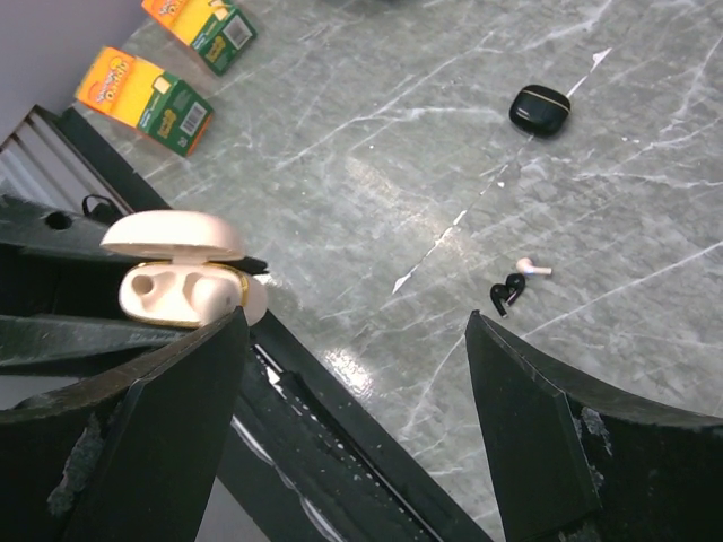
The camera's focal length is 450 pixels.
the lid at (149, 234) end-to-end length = 0.049 metres
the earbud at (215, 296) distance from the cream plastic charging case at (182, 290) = 0.024 metres
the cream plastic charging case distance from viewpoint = 0.164 metres
